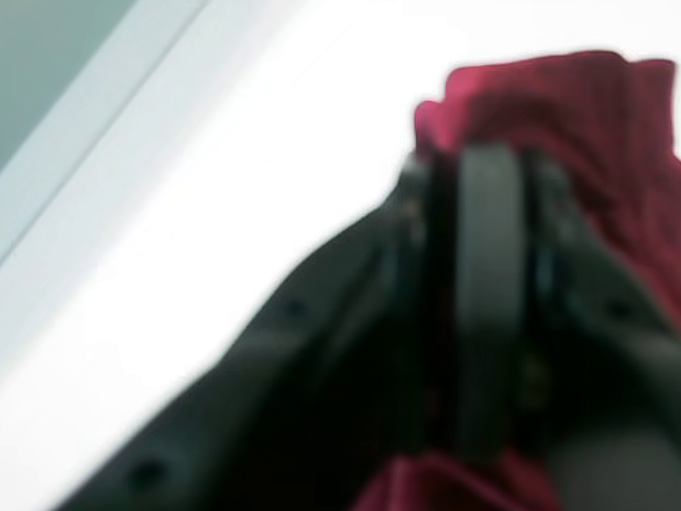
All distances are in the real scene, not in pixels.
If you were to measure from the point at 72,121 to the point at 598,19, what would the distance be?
32.9cm

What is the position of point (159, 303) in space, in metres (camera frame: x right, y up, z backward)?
(-0.090, -0.024, -0.399)

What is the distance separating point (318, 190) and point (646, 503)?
0.989ft

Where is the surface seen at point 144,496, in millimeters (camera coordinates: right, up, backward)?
(-16, -20, -65)

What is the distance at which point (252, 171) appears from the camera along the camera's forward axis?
395 mm

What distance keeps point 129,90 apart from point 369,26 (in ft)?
0.548

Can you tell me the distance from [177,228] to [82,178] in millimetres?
97

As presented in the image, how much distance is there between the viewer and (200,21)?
1.507 feet

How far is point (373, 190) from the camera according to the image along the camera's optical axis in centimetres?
34.6

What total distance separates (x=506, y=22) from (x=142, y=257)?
0.228 m

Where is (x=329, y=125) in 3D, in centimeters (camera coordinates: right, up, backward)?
(-0.4, 6.5, -37.4)

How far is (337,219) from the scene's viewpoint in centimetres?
35.2

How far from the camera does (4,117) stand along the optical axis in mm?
485

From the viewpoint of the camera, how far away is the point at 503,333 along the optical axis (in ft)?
0.319

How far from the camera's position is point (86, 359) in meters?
0.417

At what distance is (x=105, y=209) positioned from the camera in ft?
1.481

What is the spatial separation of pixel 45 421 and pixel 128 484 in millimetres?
382

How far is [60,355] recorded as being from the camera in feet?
1.409
